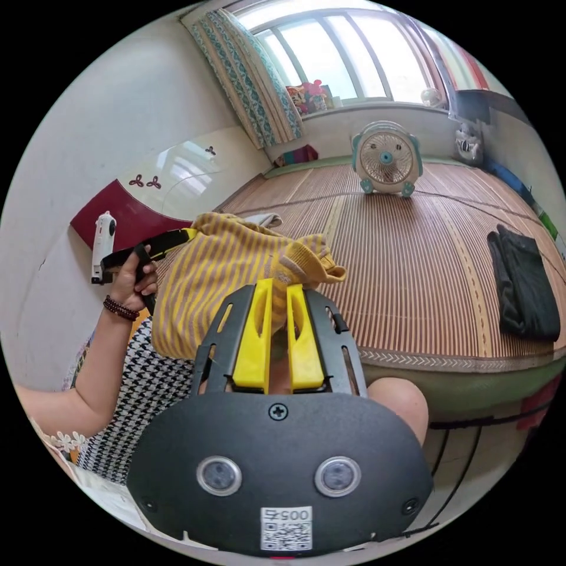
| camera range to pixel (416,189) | 23 in. |
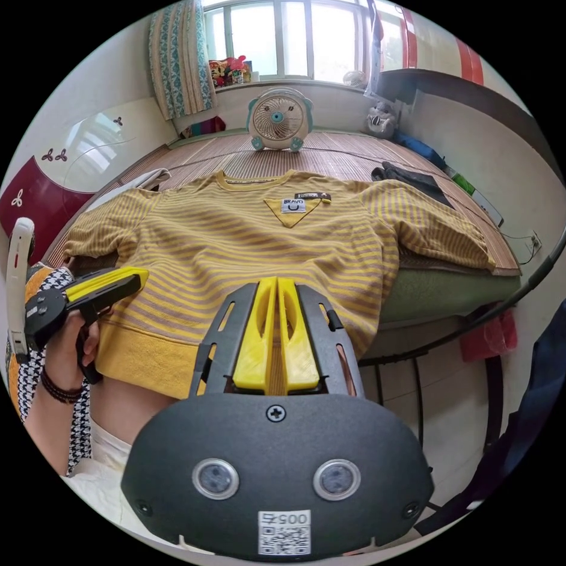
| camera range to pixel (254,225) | 14 in. |
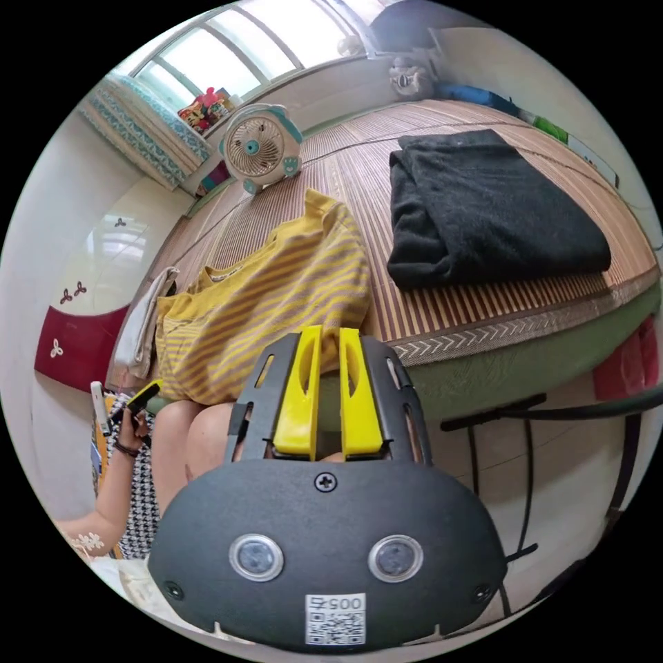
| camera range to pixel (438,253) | 8 in. |
